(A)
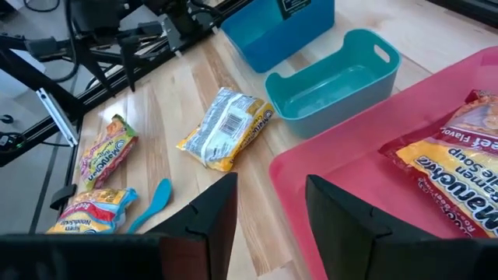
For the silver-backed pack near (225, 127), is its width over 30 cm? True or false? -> False.
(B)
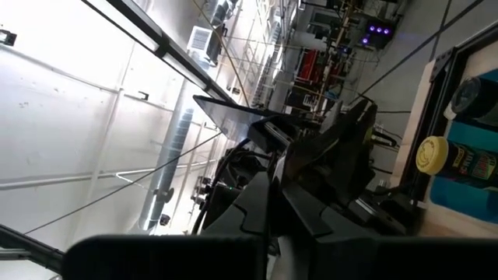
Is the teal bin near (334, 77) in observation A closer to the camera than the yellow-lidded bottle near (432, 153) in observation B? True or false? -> False.
